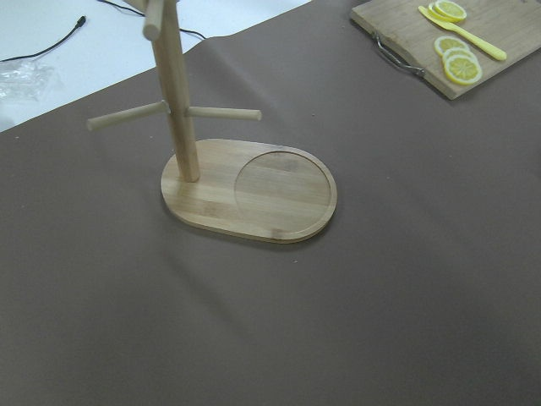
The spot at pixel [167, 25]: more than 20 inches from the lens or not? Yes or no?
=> No.
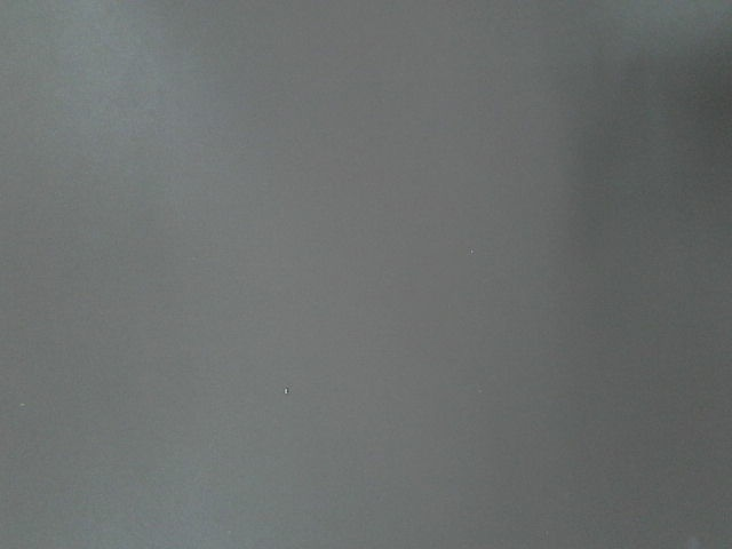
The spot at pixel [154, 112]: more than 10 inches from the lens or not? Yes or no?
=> Yes.
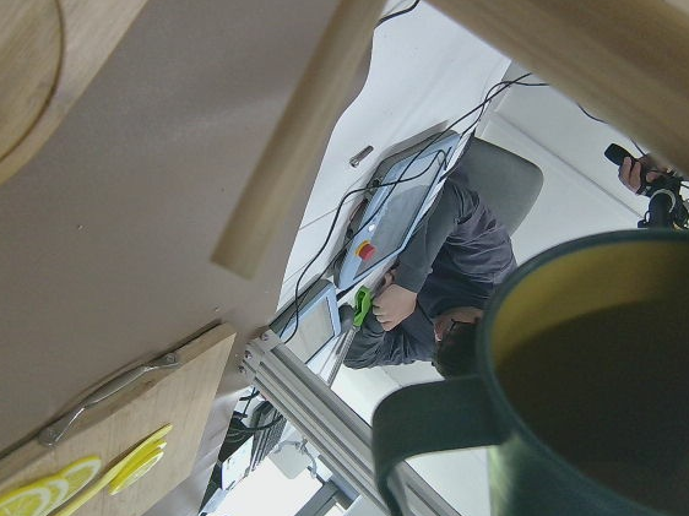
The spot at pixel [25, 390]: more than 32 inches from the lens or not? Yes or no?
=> No.
